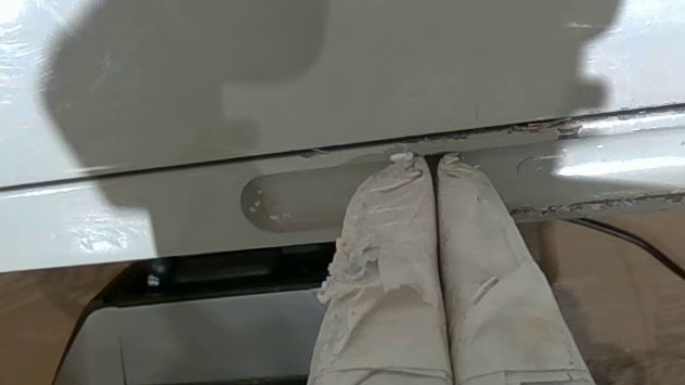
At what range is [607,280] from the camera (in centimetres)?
74.9

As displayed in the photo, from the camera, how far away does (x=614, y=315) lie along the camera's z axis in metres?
0.76

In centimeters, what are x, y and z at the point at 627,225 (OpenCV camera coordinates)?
(30.2, 3.5, 72.6)

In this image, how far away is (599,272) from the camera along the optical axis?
748mm

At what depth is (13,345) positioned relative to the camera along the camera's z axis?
1.00 meters

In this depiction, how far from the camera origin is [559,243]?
2.447 feet

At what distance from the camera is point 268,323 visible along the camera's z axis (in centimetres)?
57.3

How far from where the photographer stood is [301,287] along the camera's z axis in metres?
0.55

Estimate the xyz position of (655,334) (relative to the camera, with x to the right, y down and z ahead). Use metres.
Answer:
(0.351, 0.159, 0.762)

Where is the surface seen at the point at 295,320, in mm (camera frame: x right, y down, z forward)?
(-38, 104, 566)

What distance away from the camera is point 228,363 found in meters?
0.61

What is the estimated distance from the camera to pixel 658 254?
2.356 feet
